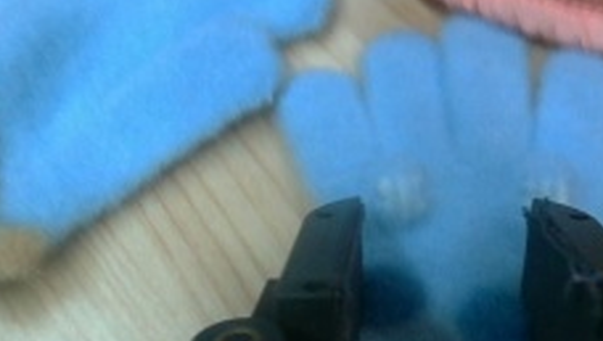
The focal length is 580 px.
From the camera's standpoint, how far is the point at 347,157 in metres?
0.118

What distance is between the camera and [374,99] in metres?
0.125

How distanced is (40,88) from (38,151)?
1.4cm

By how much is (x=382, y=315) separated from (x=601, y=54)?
0.081 m

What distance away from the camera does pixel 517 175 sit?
0.330 ft

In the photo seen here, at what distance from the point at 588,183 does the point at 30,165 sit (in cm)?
10.9

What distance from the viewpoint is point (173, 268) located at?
0.118 metres

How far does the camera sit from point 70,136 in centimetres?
12.3

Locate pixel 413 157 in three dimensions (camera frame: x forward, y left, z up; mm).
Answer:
(115, -23, 3)

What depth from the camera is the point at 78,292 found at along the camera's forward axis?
118 mm

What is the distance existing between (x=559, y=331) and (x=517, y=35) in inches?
3.04

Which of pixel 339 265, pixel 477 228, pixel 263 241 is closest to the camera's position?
pixel 339 265

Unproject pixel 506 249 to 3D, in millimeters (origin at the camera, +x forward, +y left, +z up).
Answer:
(93, -35, -13)

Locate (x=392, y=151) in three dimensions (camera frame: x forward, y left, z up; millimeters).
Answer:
(117, -19, 4)

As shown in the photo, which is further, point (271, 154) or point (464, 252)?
point (271, 154)

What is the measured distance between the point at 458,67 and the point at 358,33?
0.027 m

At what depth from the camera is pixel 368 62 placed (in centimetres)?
13.2

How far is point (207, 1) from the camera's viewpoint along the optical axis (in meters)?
0.136

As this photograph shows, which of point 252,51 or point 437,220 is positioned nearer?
point 437,220

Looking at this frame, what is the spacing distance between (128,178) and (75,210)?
11mm

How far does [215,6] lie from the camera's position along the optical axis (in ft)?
0.443

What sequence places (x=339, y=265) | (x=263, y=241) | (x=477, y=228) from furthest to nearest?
(x=263, y=241)
(x=477, y=228)
(x=339, y=265)

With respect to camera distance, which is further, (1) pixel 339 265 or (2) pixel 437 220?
(2) pixel 437 220
